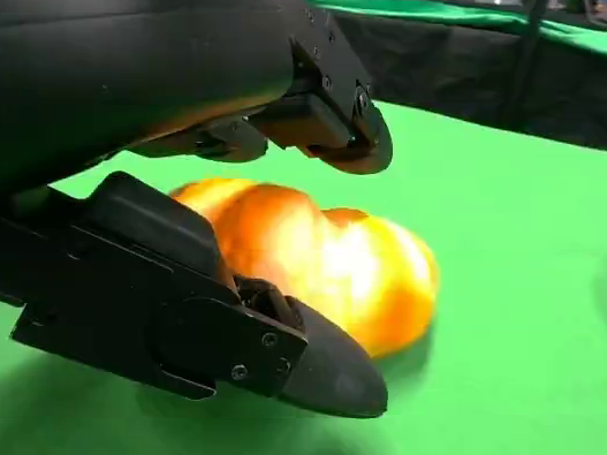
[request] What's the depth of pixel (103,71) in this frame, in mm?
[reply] 60
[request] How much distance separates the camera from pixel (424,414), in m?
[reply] 0.137
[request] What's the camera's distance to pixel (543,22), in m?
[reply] 0.735
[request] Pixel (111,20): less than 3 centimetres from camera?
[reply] no
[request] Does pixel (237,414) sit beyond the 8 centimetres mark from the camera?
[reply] yes
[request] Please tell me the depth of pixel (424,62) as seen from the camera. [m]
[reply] 0.833
